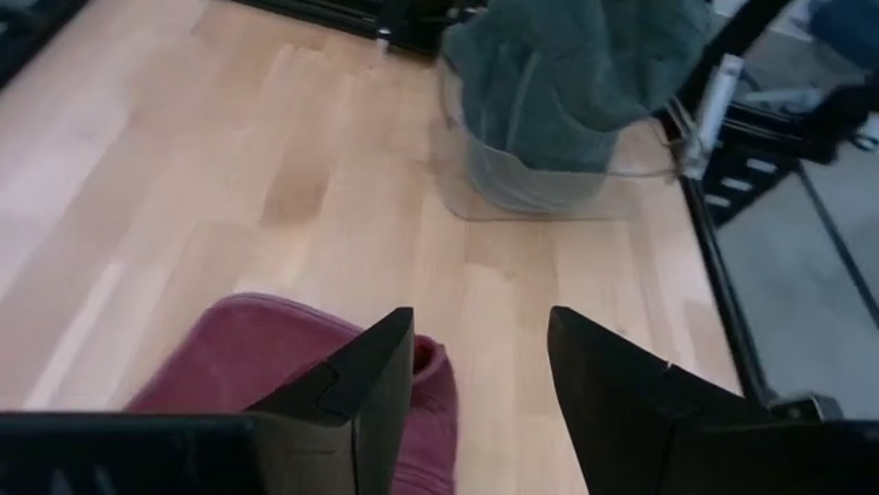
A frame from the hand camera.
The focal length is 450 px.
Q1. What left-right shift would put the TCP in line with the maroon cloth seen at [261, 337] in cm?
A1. 14 left

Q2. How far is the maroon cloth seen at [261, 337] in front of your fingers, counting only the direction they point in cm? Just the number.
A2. 17

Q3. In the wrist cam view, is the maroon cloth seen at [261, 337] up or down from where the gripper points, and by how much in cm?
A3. 10 down

